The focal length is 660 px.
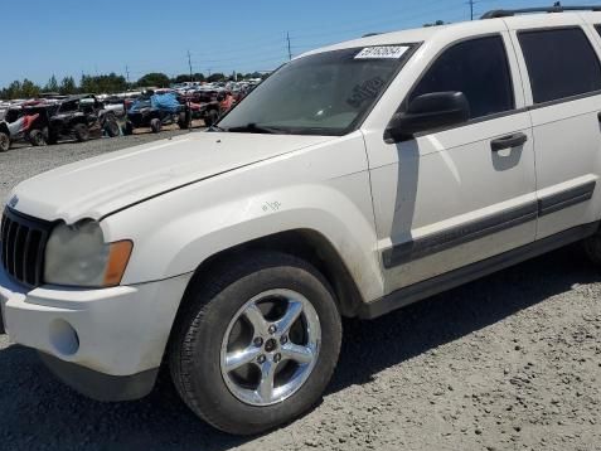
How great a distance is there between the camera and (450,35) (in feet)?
12.3

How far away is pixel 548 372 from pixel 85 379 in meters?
2.26

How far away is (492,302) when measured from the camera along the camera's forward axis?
4377 mm

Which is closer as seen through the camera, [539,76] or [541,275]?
[539,76]

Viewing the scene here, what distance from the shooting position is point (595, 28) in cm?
448

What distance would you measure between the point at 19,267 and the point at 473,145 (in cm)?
236

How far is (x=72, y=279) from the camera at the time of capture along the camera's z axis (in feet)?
9.18

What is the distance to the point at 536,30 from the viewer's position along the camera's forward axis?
4.14 metres

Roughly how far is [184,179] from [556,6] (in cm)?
319

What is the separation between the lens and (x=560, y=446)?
274 cm

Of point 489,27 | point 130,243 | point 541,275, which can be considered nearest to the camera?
point 130,243

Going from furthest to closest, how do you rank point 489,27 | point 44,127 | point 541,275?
point 44,127 > point 541,275 > point 489,27

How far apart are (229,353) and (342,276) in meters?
0.66

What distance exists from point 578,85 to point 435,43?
1196mm

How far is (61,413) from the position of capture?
3478mm

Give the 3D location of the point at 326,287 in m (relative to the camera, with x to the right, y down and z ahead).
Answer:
(0.13, 0.30, 3.19)

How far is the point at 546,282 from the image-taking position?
4.67 m

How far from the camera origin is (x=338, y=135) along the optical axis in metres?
3.31

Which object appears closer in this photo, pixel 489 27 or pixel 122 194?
pixel 122 194

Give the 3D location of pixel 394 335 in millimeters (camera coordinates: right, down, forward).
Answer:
(579, 675, 4042)

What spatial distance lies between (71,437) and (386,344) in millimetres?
1772

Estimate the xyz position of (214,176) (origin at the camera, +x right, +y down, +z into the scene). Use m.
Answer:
(-0.37, -0.21, 2.94)

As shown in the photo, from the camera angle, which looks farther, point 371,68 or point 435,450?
point 371,68
